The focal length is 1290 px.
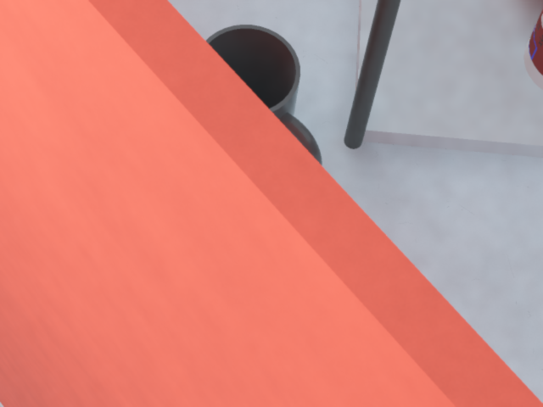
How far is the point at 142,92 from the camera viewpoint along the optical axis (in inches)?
16.66

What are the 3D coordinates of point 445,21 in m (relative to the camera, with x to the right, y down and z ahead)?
(0.131, -0.137, 0.973)

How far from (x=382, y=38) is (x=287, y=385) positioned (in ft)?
1.188

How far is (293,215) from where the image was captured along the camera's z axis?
0.384m

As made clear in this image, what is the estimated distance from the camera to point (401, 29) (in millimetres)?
968

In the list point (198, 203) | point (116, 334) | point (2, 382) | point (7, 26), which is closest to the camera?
point (198, 203)

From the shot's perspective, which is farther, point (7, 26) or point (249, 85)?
point (249, 85)

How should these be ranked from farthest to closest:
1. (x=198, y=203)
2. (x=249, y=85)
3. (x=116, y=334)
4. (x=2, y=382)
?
1. (x=2, y=382)
2. (x=249, y=85)
3. (x=116, y=334)
4. (x=198, y=203)

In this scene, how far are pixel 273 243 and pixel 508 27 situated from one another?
24.15 inches

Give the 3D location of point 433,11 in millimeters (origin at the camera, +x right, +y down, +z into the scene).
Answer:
(123, -145, 977)

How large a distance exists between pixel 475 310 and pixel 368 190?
11.5cm

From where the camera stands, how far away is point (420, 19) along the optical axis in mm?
973

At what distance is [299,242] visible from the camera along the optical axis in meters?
0.386

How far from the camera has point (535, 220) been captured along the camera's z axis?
92.8 cm

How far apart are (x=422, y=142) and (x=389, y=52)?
0.243 ft

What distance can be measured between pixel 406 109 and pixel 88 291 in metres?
0.320

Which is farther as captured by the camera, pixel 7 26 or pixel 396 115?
pixel 396 115

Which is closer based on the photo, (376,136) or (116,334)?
(116,334)

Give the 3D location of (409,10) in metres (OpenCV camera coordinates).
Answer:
(0.104, -0.146, 0.976)

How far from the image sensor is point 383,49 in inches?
32.29

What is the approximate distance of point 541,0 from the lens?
38.86 inches

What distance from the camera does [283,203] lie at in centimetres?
38.5

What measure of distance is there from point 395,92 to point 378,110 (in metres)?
0.020
